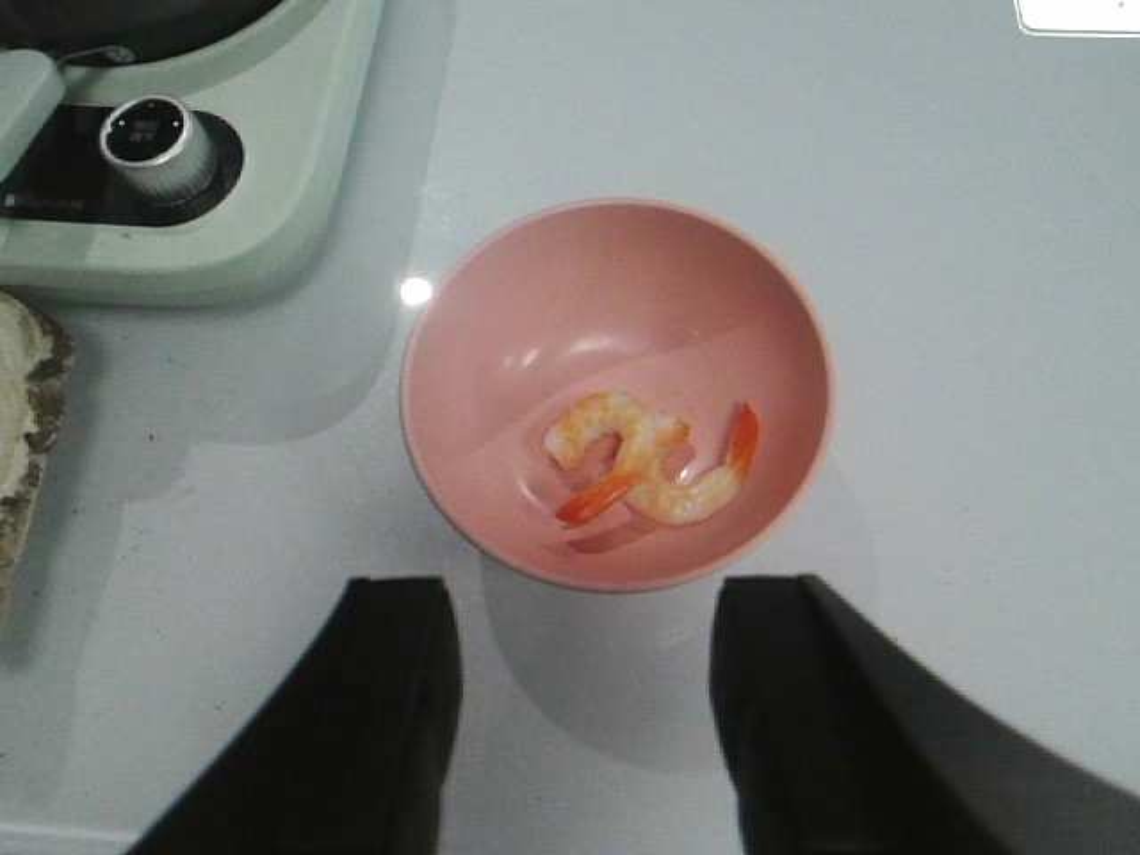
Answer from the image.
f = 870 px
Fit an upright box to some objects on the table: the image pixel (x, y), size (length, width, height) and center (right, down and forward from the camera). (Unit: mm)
- pink bowl: [672, 307], [129, 129, 57], [15, -5, 299] mm

